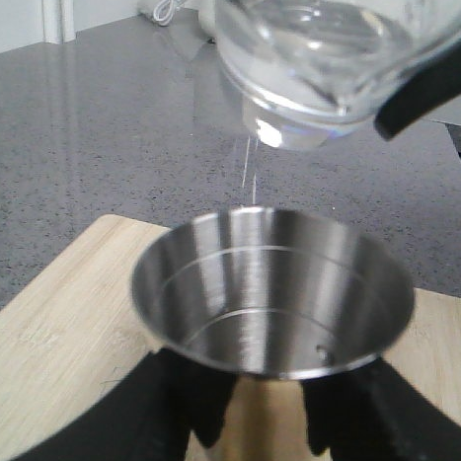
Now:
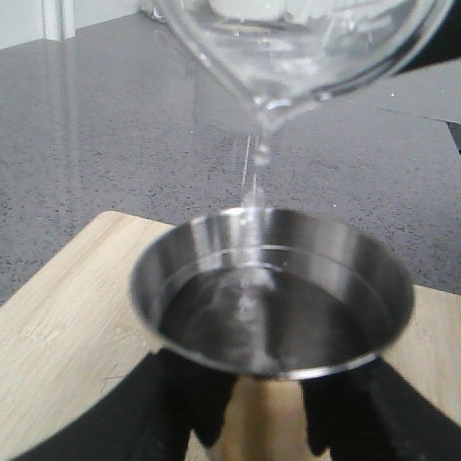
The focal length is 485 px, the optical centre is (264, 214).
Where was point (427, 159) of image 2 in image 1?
[426, 161]
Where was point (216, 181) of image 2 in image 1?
[216, 183]
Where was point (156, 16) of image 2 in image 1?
[156, 19]
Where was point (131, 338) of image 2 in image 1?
[131, 341]
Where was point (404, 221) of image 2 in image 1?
[403, 223]
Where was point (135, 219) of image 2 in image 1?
[135, 222]
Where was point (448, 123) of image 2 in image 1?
[447, 125]
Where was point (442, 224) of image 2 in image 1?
[441, 226]
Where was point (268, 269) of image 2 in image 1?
moved
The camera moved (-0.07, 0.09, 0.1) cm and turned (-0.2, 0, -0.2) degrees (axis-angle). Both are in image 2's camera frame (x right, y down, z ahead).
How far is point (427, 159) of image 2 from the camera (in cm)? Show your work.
Match in image 1: (426, 161)
Lens distortion: small
Corrected for the turn = (426, 161) rotated by (0.2, 0, 0.2) degrees = (426, 160)
Shift in x = 426 - 427 = -1 px, too small to triangulate
Estimated depth ≈ 57.8 cm
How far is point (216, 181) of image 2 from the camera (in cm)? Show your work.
Match in image 1: (216, 183)
Lens distortion: small
Corrected for the turn = (216, 183) rotated by (0.2, 0, 0.2) degrees = (216, 181)
Shift in x = 216 - 216 = 0 px, too small to triangulate
Estimated depth ≈ 44.3 cm
